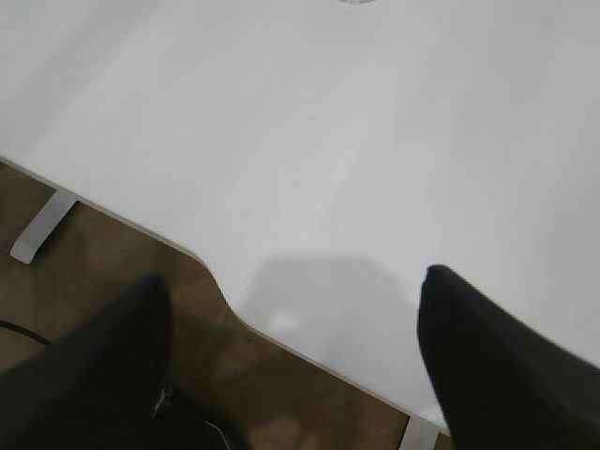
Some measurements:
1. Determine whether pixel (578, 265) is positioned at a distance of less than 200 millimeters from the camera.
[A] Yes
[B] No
[B]
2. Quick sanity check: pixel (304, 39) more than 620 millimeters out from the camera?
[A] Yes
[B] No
[B]
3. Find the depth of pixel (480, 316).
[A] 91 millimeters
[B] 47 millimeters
[A]
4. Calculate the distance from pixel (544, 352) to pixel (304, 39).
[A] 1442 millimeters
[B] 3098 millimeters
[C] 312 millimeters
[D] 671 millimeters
[C]
